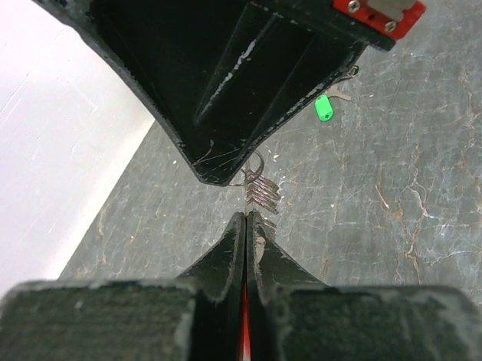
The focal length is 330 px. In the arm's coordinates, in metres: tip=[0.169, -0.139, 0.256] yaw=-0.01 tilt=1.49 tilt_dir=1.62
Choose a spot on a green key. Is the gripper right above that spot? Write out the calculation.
Green key: pixel (323, 106)
Where the gripper would land: (246, 219)
Offset right in the image ≈ -0.024 m, after correcting for the viewing angle (in raw pixels, the point is right of the landing spot)
Offset up in the image ≈ 0.294 m
Image right, in the arm's axes = (cos(yaw), sin(yaw)) = (cos(-0.01), sin(-0.01)) = (1.000, -0.010)
Image up, in the arm's axes = (-sin(yaw), cos(yaw)) = (0.010, 1.000)
Move = offset right × image right + offset up × image up = -0.024 × (1.000, -0.010) + 0.294 × (0.010, 1.000) = (-0.021, 0.294) m
New position = tip + move = (0.169, -0.139) + (-0.021, 0.294) = (0.148, 0.155) m
Length of the move = √((-0.021)² + 0.294²) = 0.295 m
Lined up (within 0.02 m)? 0.295 ≥ 0.02, so no
